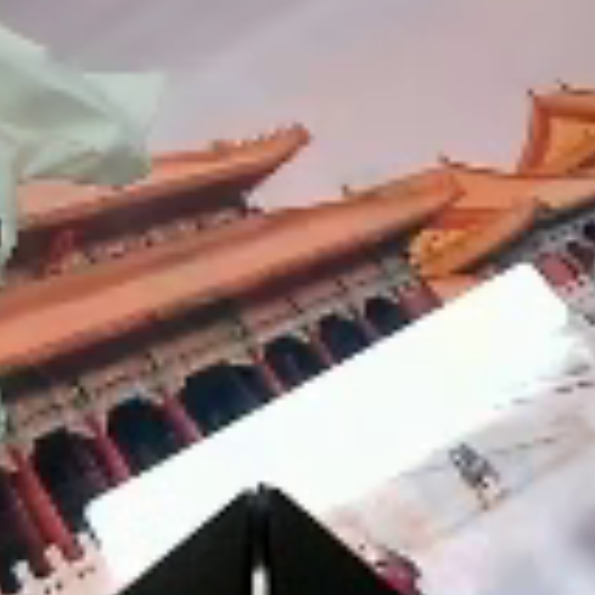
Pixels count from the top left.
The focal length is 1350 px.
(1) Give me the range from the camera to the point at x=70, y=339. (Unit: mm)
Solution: 628 mm
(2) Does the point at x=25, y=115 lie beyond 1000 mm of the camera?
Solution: no
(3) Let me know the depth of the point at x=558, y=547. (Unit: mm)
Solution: 567 mm
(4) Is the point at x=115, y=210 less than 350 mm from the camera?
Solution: no
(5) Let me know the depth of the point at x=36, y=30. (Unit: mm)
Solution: 720 mm
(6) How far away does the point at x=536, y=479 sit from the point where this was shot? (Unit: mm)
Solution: 584 mm
